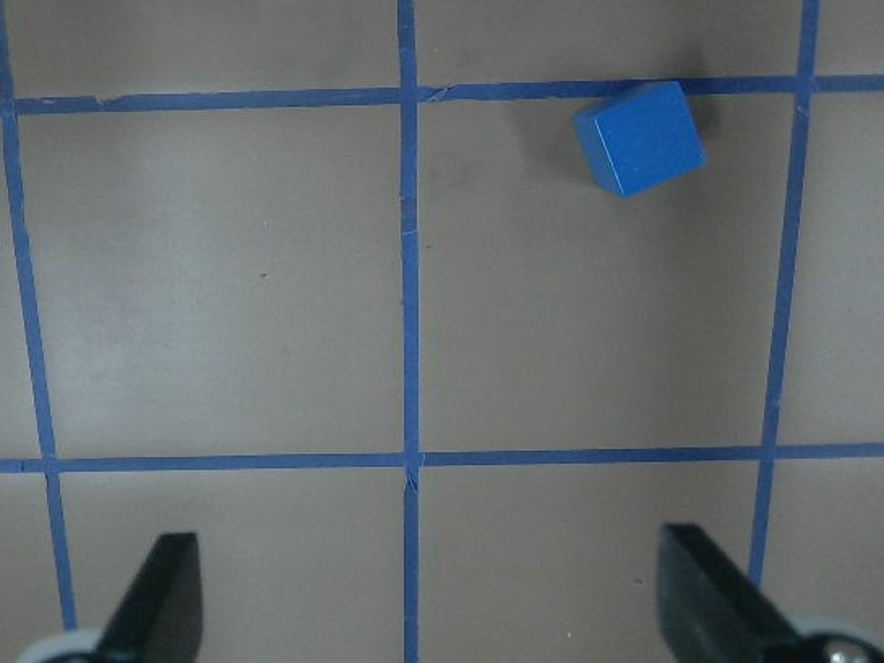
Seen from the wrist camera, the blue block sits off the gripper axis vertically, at 4.0 inches up.
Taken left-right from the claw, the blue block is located 5.3 inches to the right.
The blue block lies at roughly 16.1 inches from the camera.
